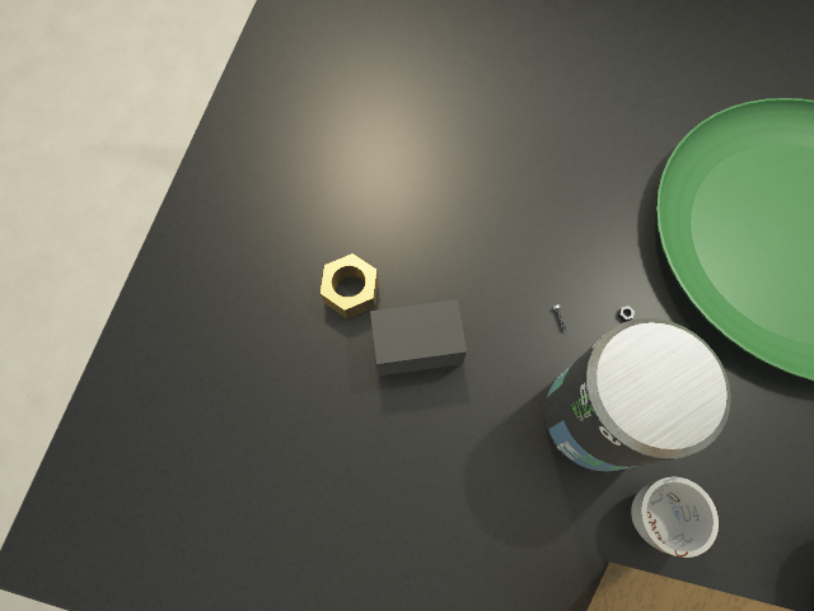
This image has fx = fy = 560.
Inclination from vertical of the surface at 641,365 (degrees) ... 90
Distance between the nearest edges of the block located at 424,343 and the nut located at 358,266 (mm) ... 13
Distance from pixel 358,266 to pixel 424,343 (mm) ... 80
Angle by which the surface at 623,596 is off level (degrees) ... 90
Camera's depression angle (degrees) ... 70
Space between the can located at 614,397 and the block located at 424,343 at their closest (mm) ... 62
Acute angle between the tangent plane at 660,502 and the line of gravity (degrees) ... 89
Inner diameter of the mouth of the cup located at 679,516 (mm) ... 39
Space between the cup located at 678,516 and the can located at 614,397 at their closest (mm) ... 12
